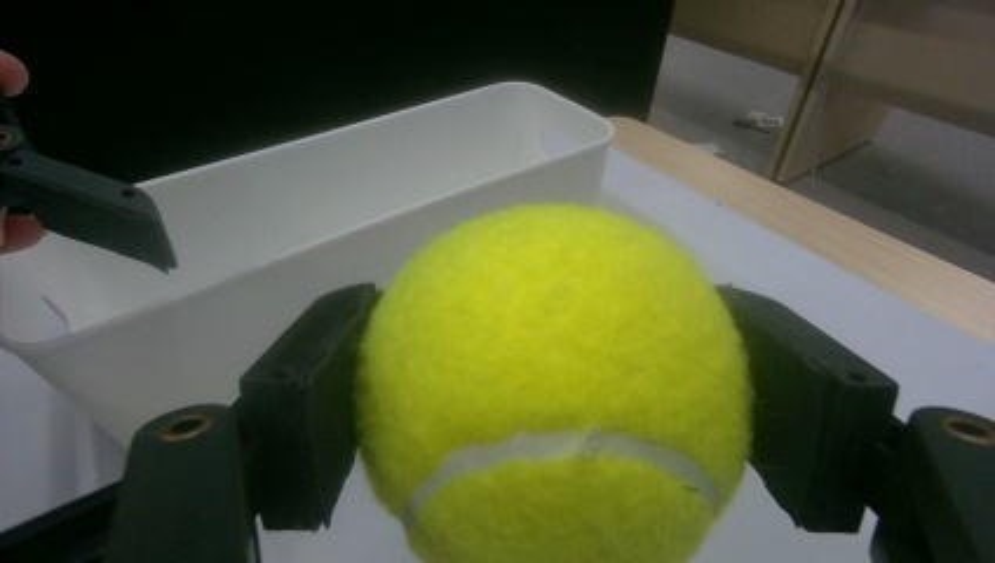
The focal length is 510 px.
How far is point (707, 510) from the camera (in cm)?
7.5
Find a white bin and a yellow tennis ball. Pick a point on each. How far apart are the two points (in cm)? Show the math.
White bin: pixel (299, 219), depth ≈ 28.9 cm
Yellow tennis ball: pixel (554, 395), depth ≈ 6.7 cm
Offset across the image ≈ 13.0 cm
Depth offset = 28.9 - 6.7 = 22.2 cm
Straight-line distance = √(offset across the image² + depth offset²) = √(13.0² + 22.2²) = 25.7 cm
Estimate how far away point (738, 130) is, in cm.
192.5
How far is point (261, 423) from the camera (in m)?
0.065
